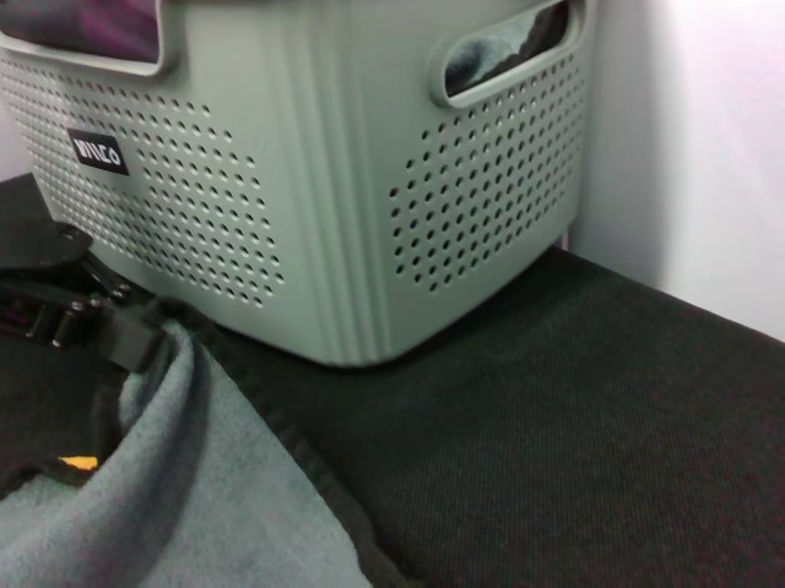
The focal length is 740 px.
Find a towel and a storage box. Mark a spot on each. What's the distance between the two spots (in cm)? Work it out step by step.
Towel: at (184, 490), depth ≈ 29.9 cm
Storage box: at (344, 183), depth ≈ 30.3 cm
Offset in the image plane ≈ 13.9 cm
Depth offset = 30.3 - 29.9 = 0.4 cm
Total distance = sqrt(offset in the image plane^2 + depth offset^2) = sqrt(13.9^2 + 0.4^2) = 13.9 cm
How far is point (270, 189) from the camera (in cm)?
31.7
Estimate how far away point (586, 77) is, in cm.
42.4
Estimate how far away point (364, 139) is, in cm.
29.5
